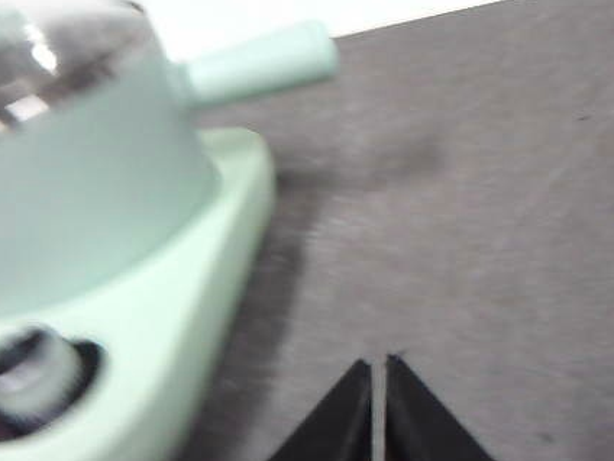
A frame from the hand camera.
In terms of depth, which comes first from the camera: the point at (325, 415) or the point at (578, 51)?
Answer:
the point at (325, 415)
How far away from the viewer does the point at (286, 22) sit?
Answer:
0.714 m
Let me know the depth of the point at (346, 438).
Answer:
0.091 m
How far into the scene is the point at (187, 255), counting from the camera?
Answer:
0.316 m
How far apart, point to point, are the point at (325, 415) and the point at (258, 380)?
Answer:
0.219 m
Give the depth of the point at (306, 309) relative to the camera.
Answer:
0.343 m
Tell me the distance between the camera and the point at (258, 380).
Answer:
0.312 m
Using depth, how far is the point at (286, 22) from the point at (578, 51)?
Answer:
0.331 m
